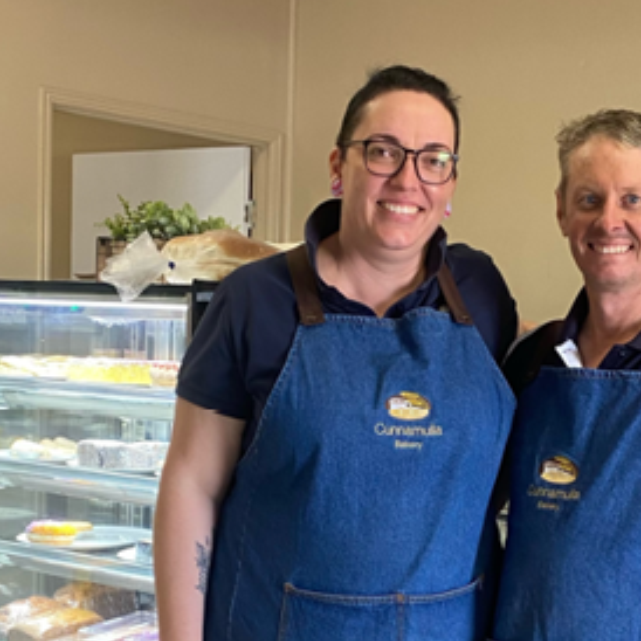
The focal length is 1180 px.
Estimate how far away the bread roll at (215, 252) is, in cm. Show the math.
Opposite edges: (167, 260), (281, 247)
Real size ≈ 26.1 cm
Size in the image = sqrt((281 - 167)^2 + (260 - 247)^2) = 115 px
Depth = focal length * real size / size in the image = 1180 * 26.1 / 115 = 267.8 cm
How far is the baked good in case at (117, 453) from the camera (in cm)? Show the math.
Opposite edges: (76, 454), (165, 456)
Real size ≈ 22.1 cm
Size in the image = sqrt((165 - 76)^2 + (456 - 454)^2) = 89 px
Depth = focal length * real size / size in the image = 1180 * 22.1 / 89 = 293.0 cm
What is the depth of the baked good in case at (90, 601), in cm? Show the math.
Opposite edges: (55, 591), (136, 608)
Real size ≈ 22.0 cm
Size in the image = sqrt((136 - 55)^2 + (608 - 591)^2) = 83 px
Depth = focal length * real size / size in the image = 1180 * 22.0 / 83 = 312.8 cm
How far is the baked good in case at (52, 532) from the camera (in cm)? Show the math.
Opposite edges: (25, 530), (78, 534)
Real size ≈ 13.9 cm
Size in the image = sqrt((78 - 25)^2 + (534 - 530)^2) = 53 px
Depth = focal length * real size / size in the image = 1180 * 13.9 / 53 = 309.5 cm
